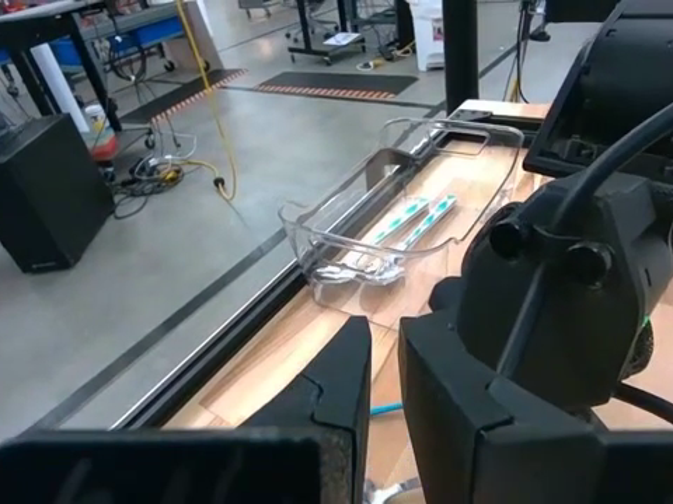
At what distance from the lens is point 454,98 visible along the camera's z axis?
195.4cm

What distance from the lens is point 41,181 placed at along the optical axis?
2.08 m

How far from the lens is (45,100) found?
112.87 inches

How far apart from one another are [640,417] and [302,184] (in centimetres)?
237.7

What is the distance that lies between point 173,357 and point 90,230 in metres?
1.15

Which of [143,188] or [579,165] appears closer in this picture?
[579,165]

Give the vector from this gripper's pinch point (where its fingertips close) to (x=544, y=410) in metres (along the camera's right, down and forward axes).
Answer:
(0.017, 0.002, -0.047)

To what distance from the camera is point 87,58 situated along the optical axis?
3100mm

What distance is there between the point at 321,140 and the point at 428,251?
2.67 m

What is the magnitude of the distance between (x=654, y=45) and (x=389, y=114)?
321.6cm

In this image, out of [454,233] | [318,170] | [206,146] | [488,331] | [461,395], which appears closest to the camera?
[461,395]

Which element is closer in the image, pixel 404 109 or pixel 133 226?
pixel 133 226

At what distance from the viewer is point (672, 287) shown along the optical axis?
414mm

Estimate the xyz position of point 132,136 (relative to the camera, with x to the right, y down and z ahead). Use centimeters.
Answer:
(-147.8, -83.9, 330.9)

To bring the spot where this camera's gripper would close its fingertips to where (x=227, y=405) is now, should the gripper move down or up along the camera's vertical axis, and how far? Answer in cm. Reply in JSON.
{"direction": "down", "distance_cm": 11.1}

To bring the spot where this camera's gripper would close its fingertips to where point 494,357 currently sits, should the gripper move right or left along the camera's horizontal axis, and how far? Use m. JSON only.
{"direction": "right", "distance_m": 0.048}

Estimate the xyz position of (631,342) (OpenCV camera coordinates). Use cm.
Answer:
(9.2, 2.8, 13.9)

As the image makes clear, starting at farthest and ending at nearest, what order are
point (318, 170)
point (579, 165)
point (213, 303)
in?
point (318, 170) → point (213, 303) → point (579, 165)

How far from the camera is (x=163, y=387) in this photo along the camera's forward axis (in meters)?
0.39

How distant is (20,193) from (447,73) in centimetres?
190.9

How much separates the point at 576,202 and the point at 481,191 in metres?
0.47

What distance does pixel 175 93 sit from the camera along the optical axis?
425.9 centimetres

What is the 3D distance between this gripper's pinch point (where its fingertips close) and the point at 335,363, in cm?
3.3

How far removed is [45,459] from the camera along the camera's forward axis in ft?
0.12

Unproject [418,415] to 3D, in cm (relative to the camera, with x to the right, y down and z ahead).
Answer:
(1.5, 3.0, 8.4)

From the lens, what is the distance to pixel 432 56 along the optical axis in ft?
12.07

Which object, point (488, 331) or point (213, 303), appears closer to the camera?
point (488, 331)
